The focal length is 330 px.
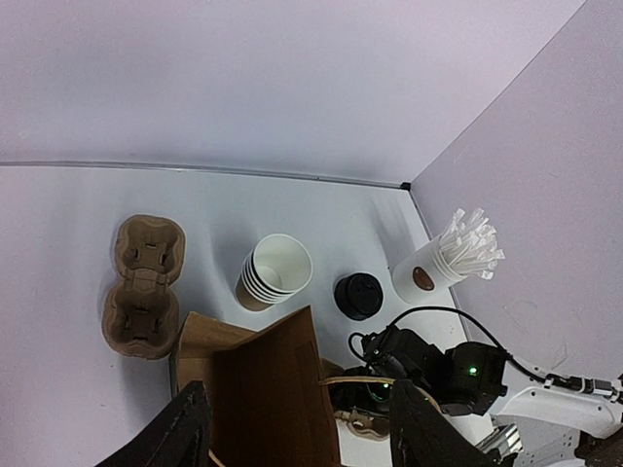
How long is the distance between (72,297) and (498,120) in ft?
3.157

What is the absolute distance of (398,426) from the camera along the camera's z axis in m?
0.083

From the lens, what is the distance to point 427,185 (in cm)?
90.5

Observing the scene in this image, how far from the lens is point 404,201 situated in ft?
2.931

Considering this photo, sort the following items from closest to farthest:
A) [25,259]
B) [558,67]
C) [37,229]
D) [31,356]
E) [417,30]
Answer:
[31,356] < [25,259] < [37,229] < [417,30] < [558,67]

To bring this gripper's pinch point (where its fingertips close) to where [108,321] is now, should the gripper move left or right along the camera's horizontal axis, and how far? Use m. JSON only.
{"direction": "left", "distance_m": 0.255}

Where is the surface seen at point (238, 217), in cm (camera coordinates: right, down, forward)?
(-12.3, -2.0, 63.5)

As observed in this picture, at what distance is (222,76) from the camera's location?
50.3 centimetres

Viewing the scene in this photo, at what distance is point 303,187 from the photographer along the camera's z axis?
2.475ft

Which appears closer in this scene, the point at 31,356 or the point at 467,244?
the point at 31,356

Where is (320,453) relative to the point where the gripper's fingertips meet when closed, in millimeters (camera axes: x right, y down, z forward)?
(17, 155, 163)

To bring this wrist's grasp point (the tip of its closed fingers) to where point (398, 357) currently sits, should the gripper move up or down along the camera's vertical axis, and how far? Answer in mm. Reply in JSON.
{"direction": "down", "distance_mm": 93}

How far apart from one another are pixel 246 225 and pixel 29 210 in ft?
1.376

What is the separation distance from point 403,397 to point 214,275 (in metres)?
0.502

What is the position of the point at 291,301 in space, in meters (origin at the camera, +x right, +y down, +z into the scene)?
(-0.019, 0.132, 0.588)

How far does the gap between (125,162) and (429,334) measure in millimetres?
751

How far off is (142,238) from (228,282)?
0.538 feet

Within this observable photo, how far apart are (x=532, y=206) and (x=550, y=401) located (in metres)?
0.509

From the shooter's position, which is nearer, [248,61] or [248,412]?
[248,412]

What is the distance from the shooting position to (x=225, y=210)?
2.068ft

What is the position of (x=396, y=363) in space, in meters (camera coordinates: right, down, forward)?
(0.107, 0.154, 0.345)

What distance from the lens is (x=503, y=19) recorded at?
48.4cm

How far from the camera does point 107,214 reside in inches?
20.33

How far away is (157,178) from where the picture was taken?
600 millimetres

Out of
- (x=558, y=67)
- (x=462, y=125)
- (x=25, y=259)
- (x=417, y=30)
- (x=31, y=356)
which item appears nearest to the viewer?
(x=31, y=356)

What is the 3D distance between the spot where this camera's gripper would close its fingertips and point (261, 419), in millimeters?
325

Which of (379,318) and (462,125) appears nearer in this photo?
(379,318)
